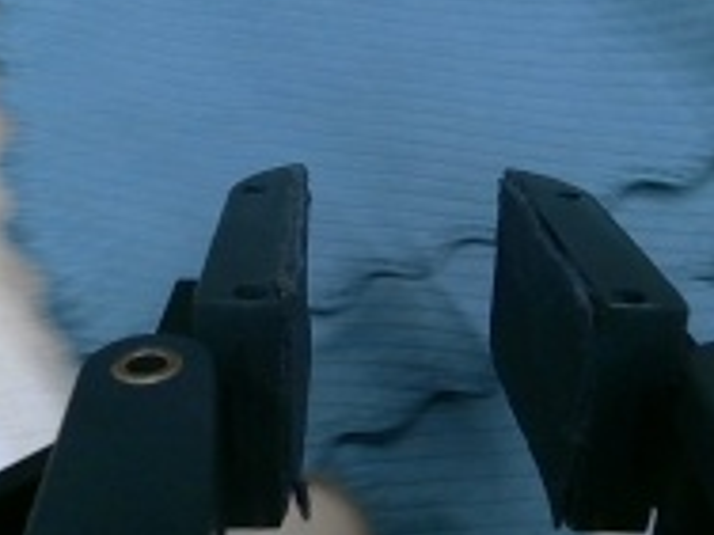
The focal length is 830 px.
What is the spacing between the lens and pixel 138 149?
0.134 metres

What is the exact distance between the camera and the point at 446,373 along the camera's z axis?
0.117 meters

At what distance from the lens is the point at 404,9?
145mm

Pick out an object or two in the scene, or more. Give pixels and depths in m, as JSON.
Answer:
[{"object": "cloth", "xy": [427, 1], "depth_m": 0.146}]

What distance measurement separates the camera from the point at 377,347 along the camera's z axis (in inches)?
4.68

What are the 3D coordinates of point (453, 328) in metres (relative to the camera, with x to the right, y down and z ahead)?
(0.014, 0.009, 0.120)

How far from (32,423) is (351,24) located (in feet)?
0.274

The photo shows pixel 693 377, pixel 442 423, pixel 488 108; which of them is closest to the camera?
pixel 693 377

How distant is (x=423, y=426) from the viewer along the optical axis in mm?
114

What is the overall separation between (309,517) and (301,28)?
82 mm

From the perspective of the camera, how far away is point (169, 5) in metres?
0.147

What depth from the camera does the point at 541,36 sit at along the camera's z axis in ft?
0.465

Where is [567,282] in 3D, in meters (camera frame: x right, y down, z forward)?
(0.020, 0.001, 0.079)

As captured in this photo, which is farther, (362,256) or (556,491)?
(362,256)

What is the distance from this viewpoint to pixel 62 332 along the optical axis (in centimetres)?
12.1

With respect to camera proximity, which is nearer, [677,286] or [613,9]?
[677,286]

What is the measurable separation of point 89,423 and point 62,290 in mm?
68
